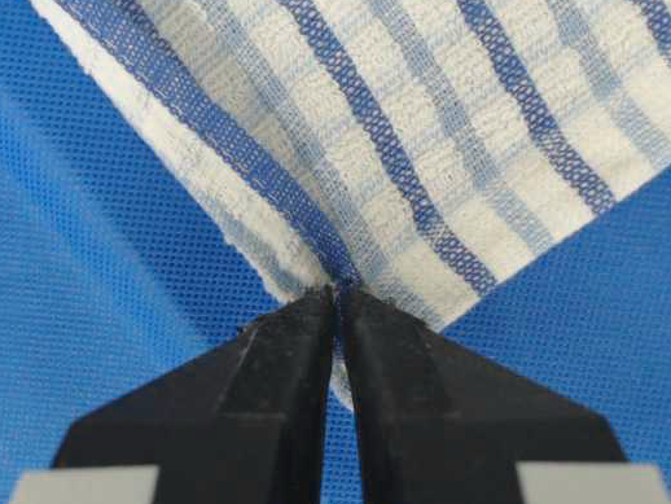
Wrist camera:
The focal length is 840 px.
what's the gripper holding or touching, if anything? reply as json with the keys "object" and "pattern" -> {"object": "cloth", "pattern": "striped"}
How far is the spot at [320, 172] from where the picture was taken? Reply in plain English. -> 17.7 centimetres from the camera.
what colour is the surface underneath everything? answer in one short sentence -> the surface is bright blue.
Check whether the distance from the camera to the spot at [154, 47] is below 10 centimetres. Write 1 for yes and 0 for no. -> 0
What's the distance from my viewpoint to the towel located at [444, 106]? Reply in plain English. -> That's 17.7 centimetres.
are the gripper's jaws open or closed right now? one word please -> closed
